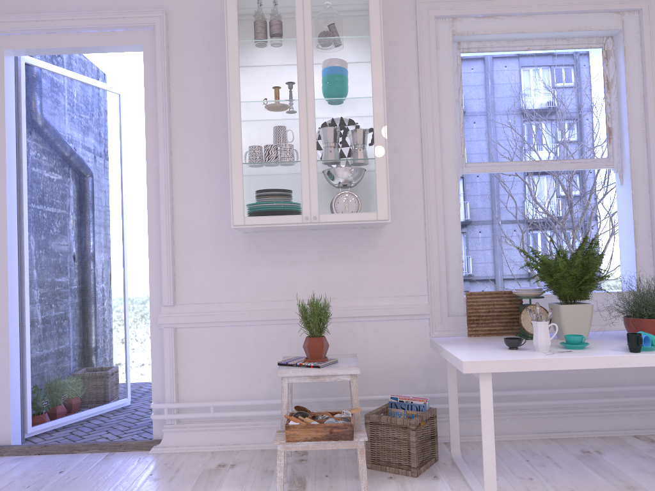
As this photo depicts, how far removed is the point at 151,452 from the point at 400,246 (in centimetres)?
183

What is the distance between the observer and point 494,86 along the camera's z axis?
3.49 m

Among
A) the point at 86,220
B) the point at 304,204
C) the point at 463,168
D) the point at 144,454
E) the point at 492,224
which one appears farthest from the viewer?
the point at 492,224

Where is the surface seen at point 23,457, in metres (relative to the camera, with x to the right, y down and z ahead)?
(-1.72, 1.20, 3.21)

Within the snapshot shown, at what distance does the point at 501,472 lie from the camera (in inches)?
107

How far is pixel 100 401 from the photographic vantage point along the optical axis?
4046 mm

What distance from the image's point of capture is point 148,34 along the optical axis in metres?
3.40

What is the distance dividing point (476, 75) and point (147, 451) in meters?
2.97

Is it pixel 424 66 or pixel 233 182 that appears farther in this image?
pixel 424 66

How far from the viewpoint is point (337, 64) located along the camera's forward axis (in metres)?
2.95

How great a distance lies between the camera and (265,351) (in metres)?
3.29

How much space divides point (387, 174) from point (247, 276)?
102 centimetres

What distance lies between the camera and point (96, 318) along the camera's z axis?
4051mm

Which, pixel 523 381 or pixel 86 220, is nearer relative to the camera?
pixel 523 381

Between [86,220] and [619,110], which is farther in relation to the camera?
[86,220]

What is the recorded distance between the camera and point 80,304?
12.9 ft

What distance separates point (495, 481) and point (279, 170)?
5.75 ft

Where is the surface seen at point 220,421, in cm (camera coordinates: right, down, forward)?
(-61, 102, 327)

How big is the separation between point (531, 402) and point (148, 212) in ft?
8.12

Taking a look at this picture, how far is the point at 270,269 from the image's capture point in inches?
130

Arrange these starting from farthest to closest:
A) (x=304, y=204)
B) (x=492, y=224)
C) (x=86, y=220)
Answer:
(x=492, y=224)
(x=86, y=220)
(x=304, y=204)

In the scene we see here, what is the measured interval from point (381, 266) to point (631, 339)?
1.38 metres

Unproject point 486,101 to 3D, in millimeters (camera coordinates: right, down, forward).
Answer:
(978, -883, 3489)
